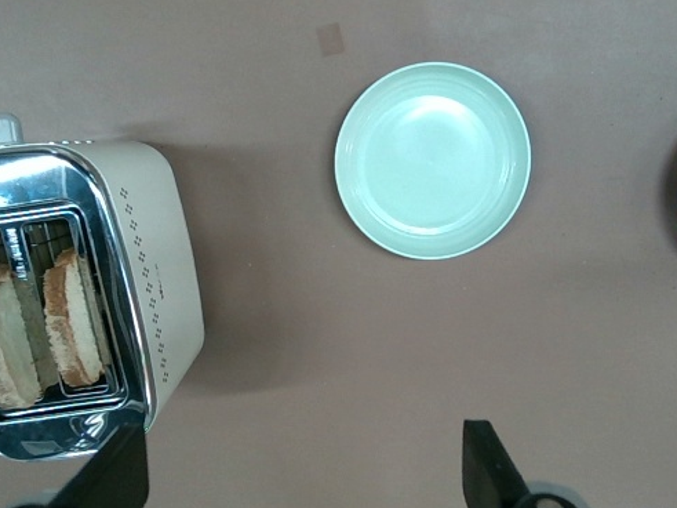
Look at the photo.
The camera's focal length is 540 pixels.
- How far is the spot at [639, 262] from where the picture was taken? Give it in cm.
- 59 centimeters.
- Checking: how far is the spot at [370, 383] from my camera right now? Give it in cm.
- 62 centimeters.
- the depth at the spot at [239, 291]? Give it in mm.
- 596 millimeters.
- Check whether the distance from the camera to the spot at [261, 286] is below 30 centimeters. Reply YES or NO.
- NO.
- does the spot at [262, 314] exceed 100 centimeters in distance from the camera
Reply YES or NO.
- NO.
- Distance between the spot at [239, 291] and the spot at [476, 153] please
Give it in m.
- 0.30 meters.
